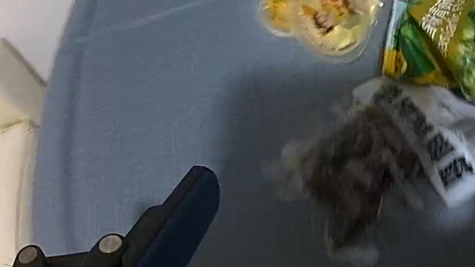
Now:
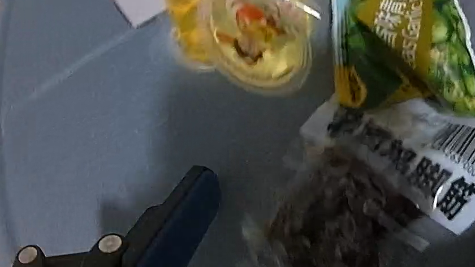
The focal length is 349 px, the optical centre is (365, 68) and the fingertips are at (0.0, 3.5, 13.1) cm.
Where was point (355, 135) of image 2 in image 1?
[392, 103]
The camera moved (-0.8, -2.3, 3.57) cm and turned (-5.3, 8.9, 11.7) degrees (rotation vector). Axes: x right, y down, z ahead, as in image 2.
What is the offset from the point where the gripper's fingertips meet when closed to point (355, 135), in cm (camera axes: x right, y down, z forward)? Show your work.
Match in image 1: (392, 103)
Lens distortion: small
Corrected for the turn = (392, 103) rotated by (5.3, -8.9, -11.7) degrees = (341, 70)
Shift in y = 70 - 135 = -65 px
Pixels from centre = 70 - 68 = 2 px
Depth = (focal length · move down - pixels from centre · move ahead) / shift = (349 · (-2.3) - 2 · 3.57) / (-65) = (-802.7 - 7.14) / (-65) = -809.84 / (-65) = 12.5 cm
Right of the camera = (x - centre x) · depth / focal length = (355 - 365) · 12.5 / 349 = -0.4 cm
Down from the camera = (y - centre y) · depth / focal length = (135 - 68) · 12.5 / 349 = 2.4 cm
Offset = (right, down, depth) - fingertips = (-0.4, 2.4, 12.5) - (0.0, 3.5, 13.1) = (-0.4, -1.1, -0.6) cm
Between the fingers? maybe
